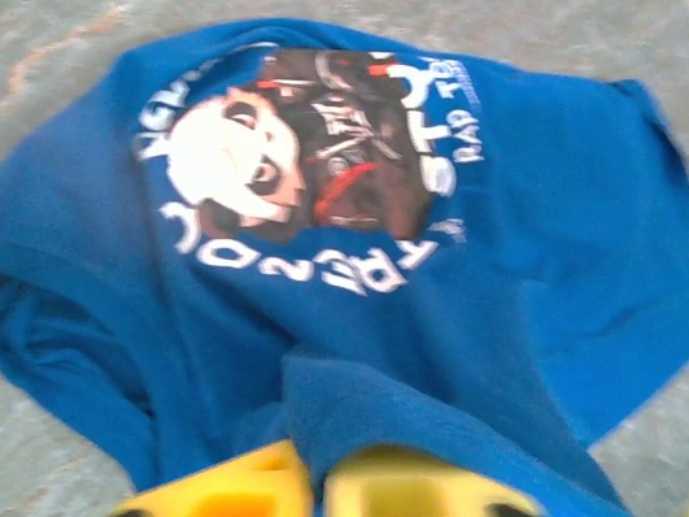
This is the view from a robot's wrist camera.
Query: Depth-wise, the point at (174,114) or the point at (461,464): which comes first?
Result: The point at (461,464)
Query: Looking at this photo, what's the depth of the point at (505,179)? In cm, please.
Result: ~37.5 centimeters
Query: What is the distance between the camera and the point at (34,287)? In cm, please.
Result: ~23.6 centimeters
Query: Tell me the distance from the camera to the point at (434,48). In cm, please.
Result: ~40.4 centimeters
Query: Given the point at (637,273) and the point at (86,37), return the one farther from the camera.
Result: The point at (637,273)
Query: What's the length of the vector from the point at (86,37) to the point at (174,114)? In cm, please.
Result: ~7.6 centimeters
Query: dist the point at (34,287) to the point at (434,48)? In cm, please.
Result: ~32.9 centimeters
